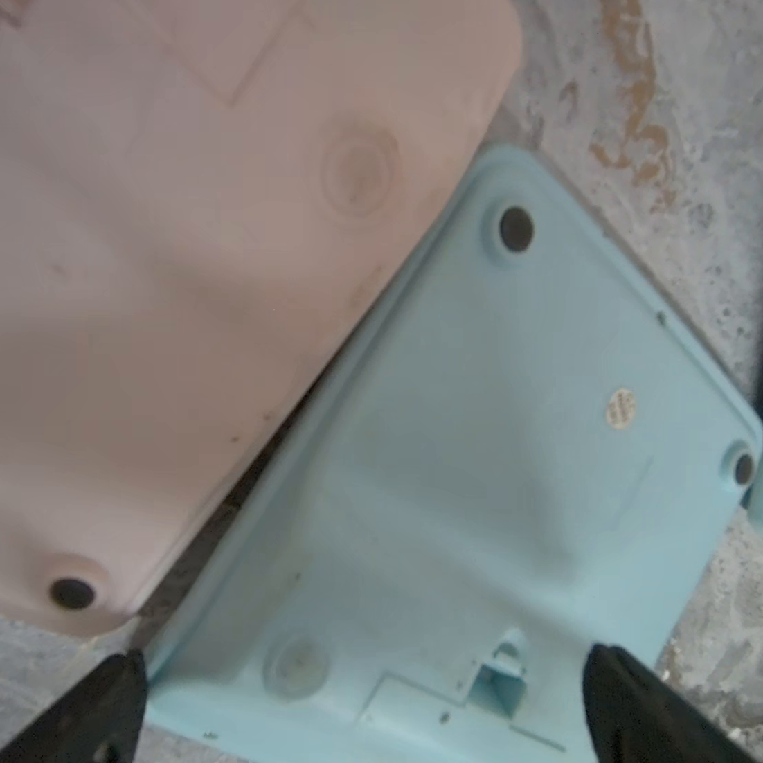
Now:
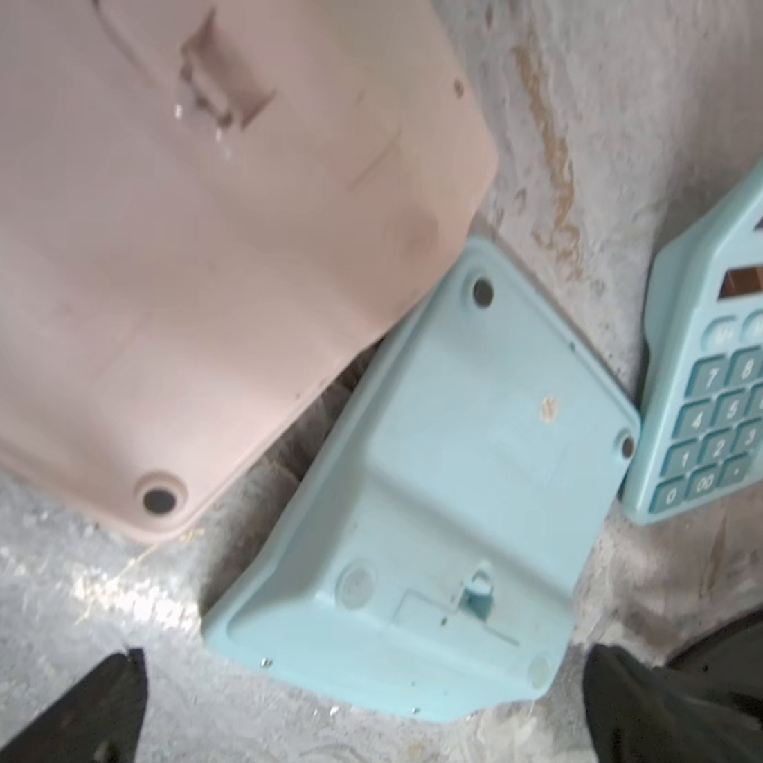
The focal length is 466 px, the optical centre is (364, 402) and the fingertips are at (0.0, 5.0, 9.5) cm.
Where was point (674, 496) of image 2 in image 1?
out of view
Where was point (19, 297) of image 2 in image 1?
out of view
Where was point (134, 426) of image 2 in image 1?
[17, 499]
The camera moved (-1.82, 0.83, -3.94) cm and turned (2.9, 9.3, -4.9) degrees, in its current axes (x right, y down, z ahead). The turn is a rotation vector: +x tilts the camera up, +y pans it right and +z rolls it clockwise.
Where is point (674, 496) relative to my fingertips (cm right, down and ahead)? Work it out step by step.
Match in image 1: out of view, so can't triangulate
Depth ≈ 19.4 cm
Right of the camera ≈ 12.9 cm
Down from the camera ≈ 3.7 cm
Offset = (right, down, depth) − fingertips = (12.9, 3.7, 19.4) − (0.0, 5.0, 9.5) = (12.9, -1.3, 9.9) cm
Would closing now pinch that exact spot? no
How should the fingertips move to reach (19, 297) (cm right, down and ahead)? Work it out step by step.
Match in image 1: out of view, so can't triangulate
Depth ≈ 8.5 cm
Right of the camera = (x − centre x) × depth ÷ focal length = (19 − 364) × 8.5 ÷ 466 = -6.3 cm
Down from the camera = (y − centre y) × depth ÷ focal length = (297 − 402) × 8.5 ÷ 466 = -1.9 cm
Offset = (right, down, depth) − fingertips = (-6.3, -1.9, 8.5) − (0.0, 5.0, 9.5) = (-6.3, -6.9, -1.0) cm
Would closing now pinch that exact spot? no
